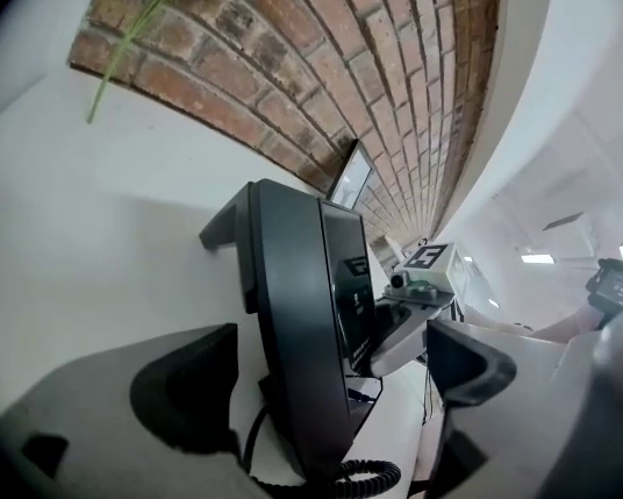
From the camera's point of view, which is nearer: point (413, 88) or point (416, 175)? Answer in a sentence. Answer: Point (413, 88) is closest.
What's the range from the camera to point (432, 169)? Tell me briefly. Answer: About 68.5 centimeters from the camera.
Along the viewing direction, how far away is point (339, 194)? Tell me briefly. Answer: Close to 43.7 centimeters.
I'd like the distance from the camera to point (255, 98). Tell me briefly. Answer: About 22.8 centimeters from the camera.
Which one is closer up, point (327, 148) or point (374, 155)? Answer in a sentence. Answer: Point (327, 148) is closer to the camera.
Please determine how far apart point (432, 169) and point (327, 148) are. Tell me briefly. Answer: Roughly 64.9 centimeters.
